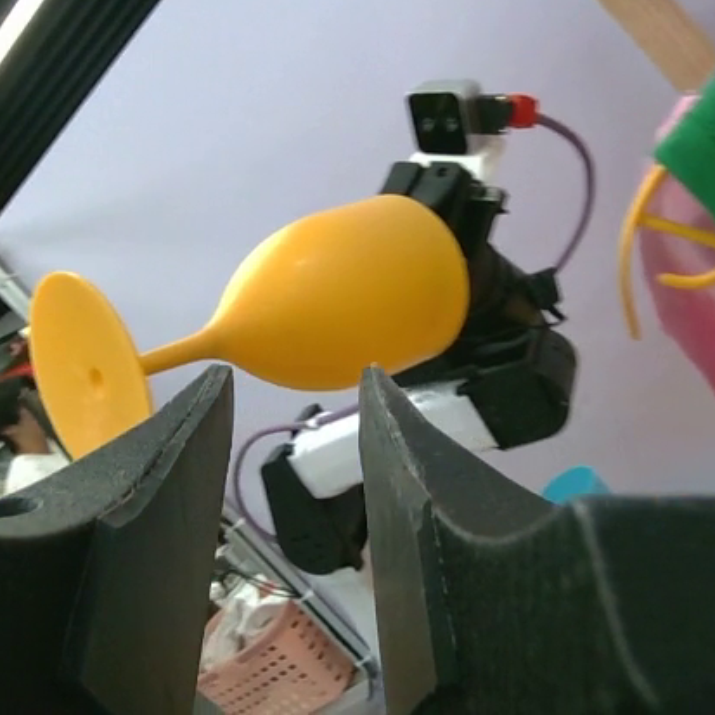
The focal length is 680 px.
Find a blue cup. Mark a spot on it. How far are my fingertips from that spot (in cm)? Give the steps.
Where the fingertips would meet: pixel (294, 383), depth ≈ 14.9 cm
Blue cup: pixel (589, 480), depth ≈ 76.2 cm
Forward = object depth - fingertip depth = 76.2 - 14.9 = 61.3 cm
Right of the fingertips ≈ 30.8 cm
Down from the fingertips ≈ 19.1 cm
Straight-line distance = √(forward² + right² + down²) = √(61.3² + 30.8² + 19.1²) = 71.2 cm
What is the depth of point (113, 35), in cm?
324.0
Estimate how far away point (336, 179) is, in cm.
87.8
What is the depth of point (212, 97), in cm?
88.5
